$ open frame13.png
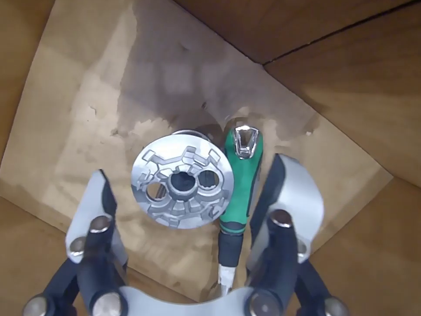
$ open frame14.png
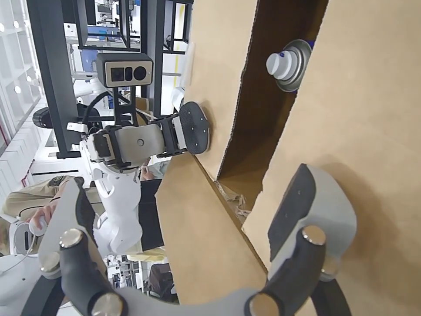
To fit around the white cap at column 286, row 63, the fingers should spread 1.0 inches.
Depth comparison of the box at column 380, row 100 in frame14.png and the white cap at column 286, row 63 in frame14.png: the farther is the white cap.
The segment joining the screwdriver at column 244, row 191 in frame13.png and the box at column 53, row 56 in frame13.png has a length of 6.7 inches.
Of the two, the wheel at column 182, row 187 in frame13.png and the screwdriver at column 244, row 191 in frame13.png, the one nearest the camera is the wheel.
